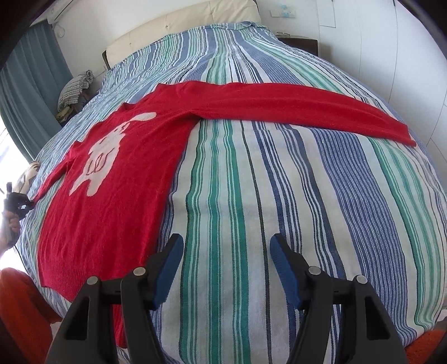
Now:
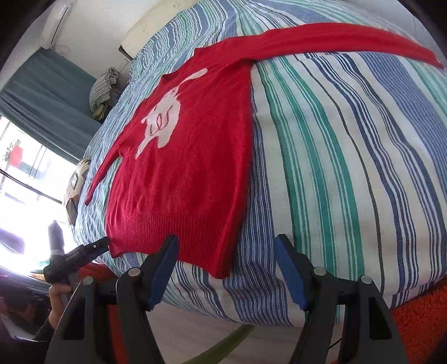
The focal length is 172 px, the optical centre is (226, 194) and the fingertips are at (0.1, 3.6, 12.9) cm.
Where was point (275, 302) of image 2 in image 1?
out of view
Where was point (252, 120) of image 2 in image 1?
[167, 202]
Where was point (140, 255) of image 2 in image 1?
[63, 299]
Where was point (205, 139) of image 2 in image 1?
[122, 208]
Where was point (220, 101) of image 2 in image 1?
[148, 164]
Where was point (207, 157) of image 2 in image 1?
[120, 230]
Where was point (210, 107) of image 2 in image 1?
[137, 168]
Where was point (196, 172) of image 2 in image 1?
[109, 241]
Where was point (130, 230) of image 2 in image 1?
[55, 271]
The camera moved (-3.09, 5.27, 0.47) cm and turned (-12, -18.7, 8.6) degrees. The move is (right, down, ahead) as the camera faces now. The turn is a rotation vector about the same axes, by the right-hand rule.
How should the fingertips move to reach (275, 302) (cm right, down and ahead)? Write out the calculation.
Same point in image 1: out of view, so can't triangulate
Depth: about 11.6 cm
Right of the camera: about 4.0 cm
Down from the camera: about 8.7 cm
From the fingertips = (right, down, depth) - fingertips = (4.0, 8.7, 11.6) - (0.1, 3.6, 12.9) = (3.9, 5.1, -1.3) cm
Between the fingers? no
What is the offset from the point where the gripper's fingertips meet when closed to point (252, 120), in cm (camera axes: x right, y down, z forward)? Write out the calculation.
Same point in image 1: (167, 202)
Lens distortion: too large to triangulate
Depth: about 16.7 cm
Right of the camera: about 2.8 cm
Down from the camera: about -7.7 cm
From the fingertips = (right, down, depth) - fingertips = (2.8, -7.7, 16.7) - (0.1, 3.6, 12.9) = (2.7, -11.3, 3.8) cm
Between the fingers? no
